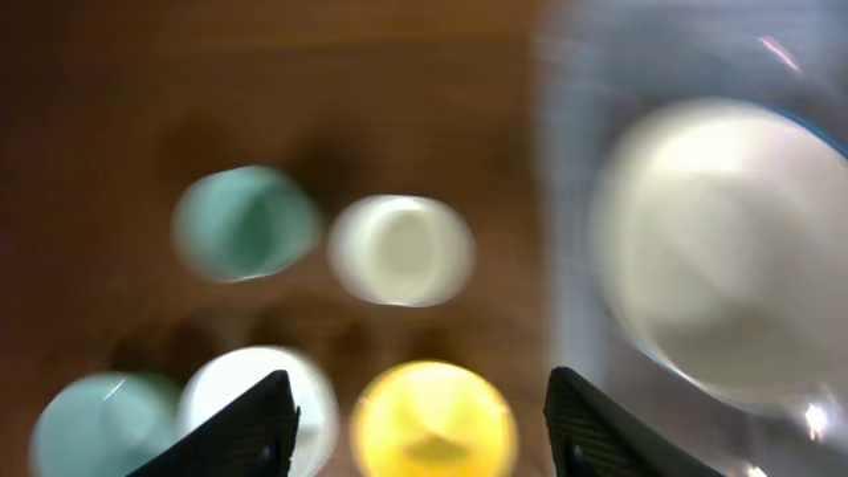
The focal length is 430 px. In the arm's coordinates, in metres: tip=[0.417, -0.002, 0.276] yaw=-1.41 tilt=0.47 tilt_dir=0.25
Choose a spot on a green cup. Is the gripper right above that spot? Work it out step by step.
Green cup: at (245, 216)
Where the gripper would land: (439, 282)
Offset right in the image ≈ -0.158 m
Offset up in the image ≈ 0.055 m
Image right, in the arm's axes = (cos(yaw), sin(yaw)) = (cos(-1.41), sin(-1.41)) = (0.160, -0.987)
Image up, in the arm's axes = (-sin(yaw), cos(yaw)) = (0.987, 0.160)
Move = offset right * image right + offset up * image up = -0.158 * (0.160, -0.987) + 0.055 * (0.987, 0.160) = (0.029, 0.165) m
New position = tip + move = (0.417, -0.002) + (0.029, 0.165) = (0.446, 0.163) m
Length of the move = sqrt(0.029^2 + 0.165^2) = 0.168 m
Lined up (within 0.02 m)? 0.168 >= 0.02, so no
